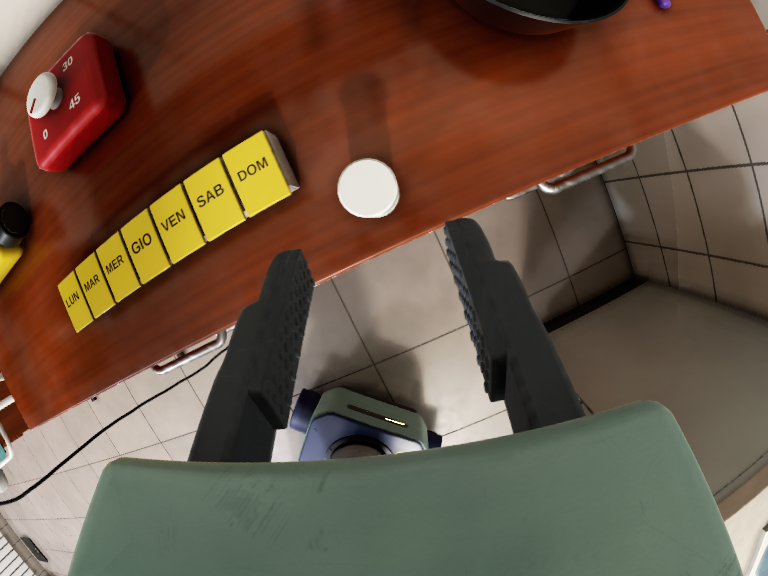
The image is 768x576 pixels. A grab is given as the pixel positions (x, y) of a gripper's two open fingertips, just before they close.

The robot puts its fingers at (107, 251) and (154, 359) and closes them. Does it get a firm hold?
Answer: No

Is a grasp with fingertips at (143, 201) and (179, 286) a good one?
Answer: Yes

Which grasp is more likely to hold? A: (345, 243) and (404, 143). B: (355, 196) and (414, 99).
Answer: A

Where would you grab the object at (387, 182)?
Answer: [[344, 228], [402, 156]]

